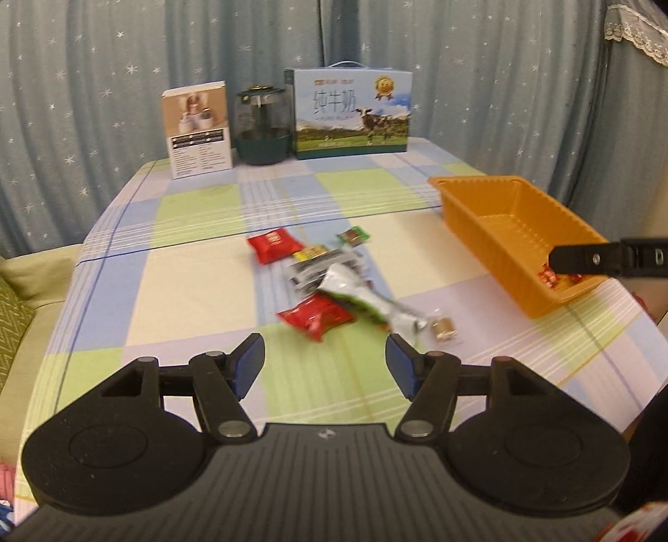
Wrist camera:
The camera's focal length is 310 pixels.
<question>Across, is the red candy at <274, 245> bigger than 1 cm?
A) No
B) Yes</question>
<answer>B) Yes</answer>
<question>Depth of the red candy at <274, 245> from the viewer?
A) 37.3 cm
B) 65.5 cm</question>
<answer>A) 37.3 cm</answer>
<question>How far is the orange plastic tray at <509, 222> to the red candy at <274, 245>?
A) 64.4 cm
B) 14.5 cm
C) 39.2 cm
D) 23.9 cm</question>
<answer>C) 39.2 cm</answer>
